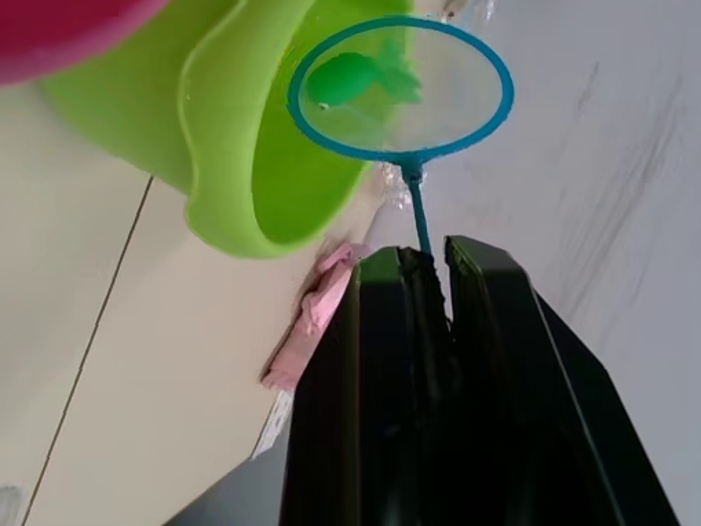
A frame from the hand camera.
true distance the green fish seen at (357, 75) to point (599, 289): 588 mm
real distance point (602, 197) to point (649, 193): 54 mm
measured depth of point (354, 72): 162 mm
closer one (point (599, 289), point (362, 30)): point (362, 30)
the green fish seen at (357, 75) vs point (360, 300) farther: the green fish seen at (357, 75)
point (313, 285) to point (362, 30) straight line: 409 mm
lens-to-point (313, 285) distance: 561 mm
